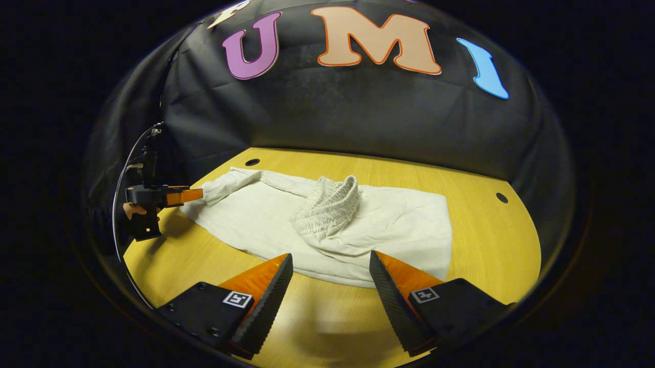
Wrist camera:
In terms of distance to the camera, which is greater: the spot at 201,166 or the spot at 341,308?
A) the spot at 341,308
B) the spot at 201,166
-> B
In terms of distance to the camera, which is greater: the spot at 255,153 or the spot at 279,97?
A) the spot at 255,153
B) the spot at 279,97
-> A
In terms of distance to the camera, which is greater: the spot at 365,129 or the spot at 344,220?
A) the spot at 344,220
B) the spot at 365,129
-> B
